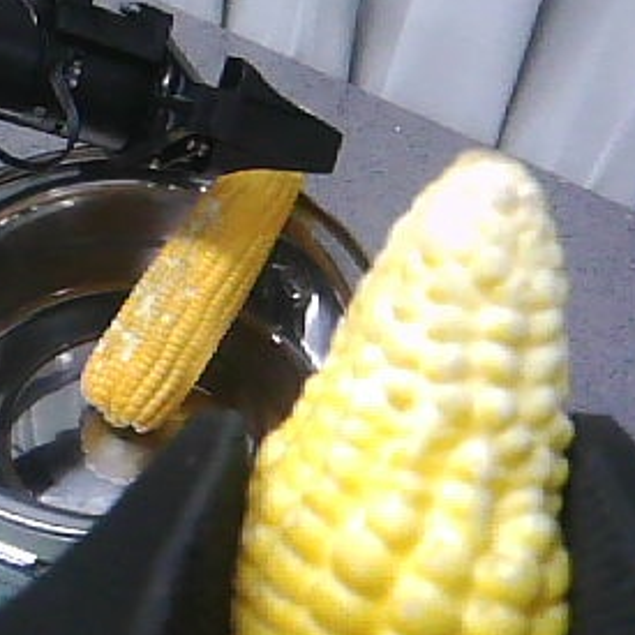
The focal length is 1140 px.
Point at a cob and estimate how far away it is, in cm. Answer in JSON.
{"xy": [402, 566], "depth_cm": 9.7}
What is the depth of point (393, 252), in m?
0.116
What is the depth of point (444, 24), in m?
0.851
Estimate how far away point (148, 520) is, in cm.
9.2
